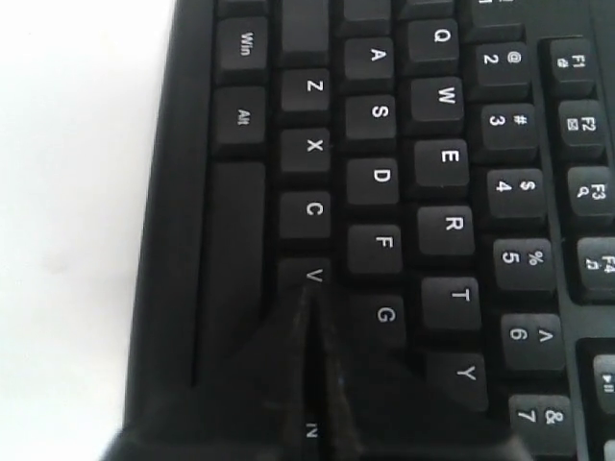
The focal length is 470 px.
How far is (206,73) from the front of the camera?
0.147 metres

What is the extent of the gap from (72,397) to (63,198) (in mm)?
62

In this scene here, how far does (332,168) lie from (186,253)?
4.8 cm

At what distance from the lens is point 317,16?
146 millimetres

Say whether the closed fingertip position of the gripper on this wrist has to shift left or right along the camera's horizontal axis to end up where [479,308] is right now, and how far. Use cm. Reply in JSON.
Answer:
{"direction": "right", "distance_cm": 4.2}

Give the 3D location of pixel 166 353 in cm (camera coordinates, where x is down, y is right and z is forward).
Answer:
(3.9, -3.8, 12.8)

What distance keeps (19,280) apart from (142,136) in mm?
59

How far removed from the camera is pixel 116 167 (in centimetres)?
15.7

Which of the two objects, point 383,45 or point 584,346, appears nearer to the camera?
point 584,346

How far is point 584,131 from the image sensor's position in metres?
0.129

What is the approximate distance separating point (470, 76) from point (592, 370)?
0.083 meters

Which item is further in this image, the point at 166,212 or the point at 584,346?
the point at 166,212

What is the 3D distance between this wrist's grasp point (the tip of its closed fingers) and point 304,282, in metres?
0.016

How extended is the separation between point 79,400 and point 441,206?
0.118 m

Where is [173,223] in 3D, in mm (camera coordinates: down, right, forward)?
(4, -39, 137)

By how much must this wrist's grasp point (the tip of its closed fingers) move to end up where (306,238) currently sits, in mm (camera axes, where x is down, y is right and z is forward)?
(-26, -2, 9)

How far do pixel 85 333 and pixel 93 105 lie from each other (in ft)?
0.249

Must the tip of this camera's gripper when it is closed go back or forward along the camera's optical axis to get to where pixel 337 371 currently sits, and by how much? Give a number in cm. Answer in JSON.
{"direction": "back", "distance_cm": 4.5}

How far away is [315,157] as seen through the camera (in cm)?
13.4

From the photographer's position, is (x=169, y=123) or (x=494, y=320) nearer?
(x=494, y=320)

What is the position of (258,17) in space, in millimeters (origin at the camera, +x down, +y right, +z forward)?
(-60, -15, 148)

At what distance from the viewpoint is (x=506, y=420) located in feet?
0.372

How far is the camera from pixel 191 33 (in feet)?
0.498

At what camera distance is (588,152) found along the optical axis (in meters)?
0.128

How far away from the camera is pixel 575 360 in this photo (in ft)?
0.386
